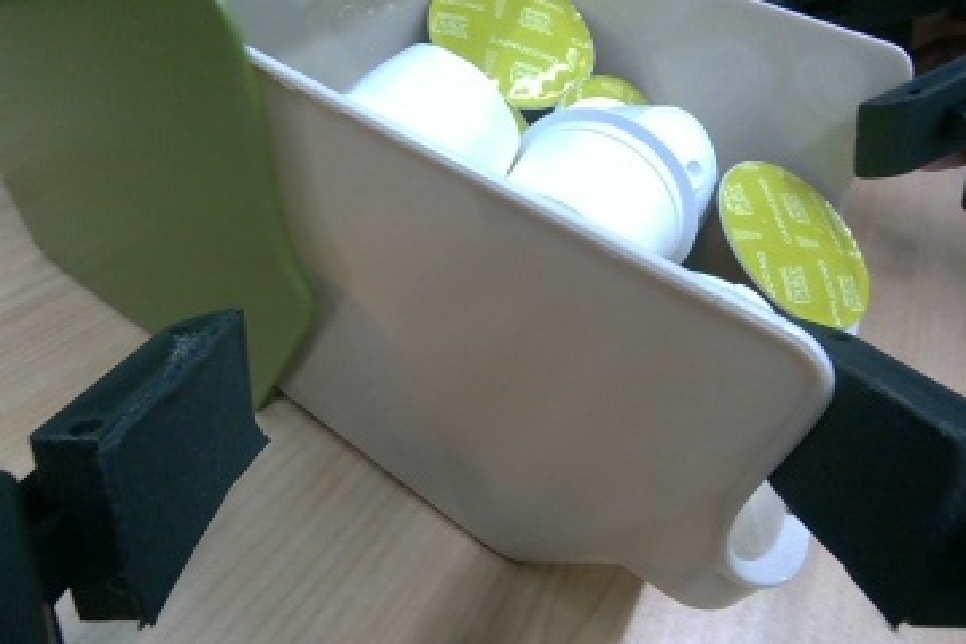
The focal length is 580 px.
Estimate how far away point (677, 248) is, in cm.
15.5
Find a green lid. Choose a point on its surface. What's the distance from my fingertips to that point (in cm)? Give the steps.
Where the fingertips would meet: pixel (492, 361), depth ~ 11.4 cm
Green lid: pixel (792, 242), depth ~ 16.0 cm
Forward = object depth - fingertip depth = 16.0 - 11.4 = 4.6 cm
Right of the fingertips ~ 8.7 cm
Down from the fingertips ~ -3.0 cm
Total distance = sqrt(forward**2 + right**2 + down**2) = sqrt(4.6**2 + 8.7**2 + (-3.0)**2) = 10.3 cm
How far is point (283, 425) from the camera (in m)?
0.185
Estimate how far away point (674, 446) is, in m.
0.085
